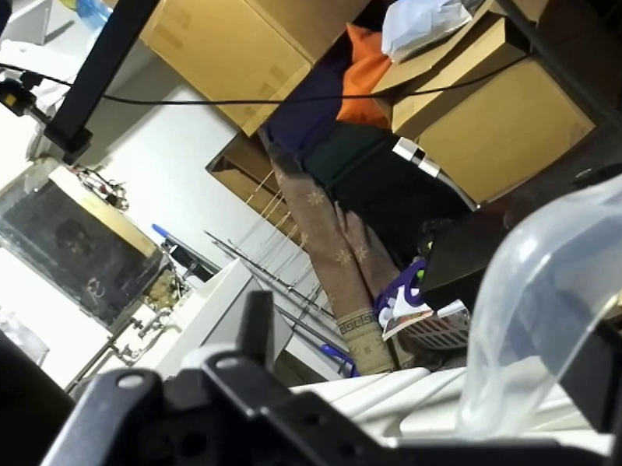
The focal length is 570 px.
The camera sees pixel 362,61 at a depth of 2.71 meters.
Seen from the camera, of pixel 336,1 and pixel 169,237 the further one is pixel 169,237.
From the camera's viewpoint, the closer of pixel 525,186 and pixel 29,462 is pixel 29,462.
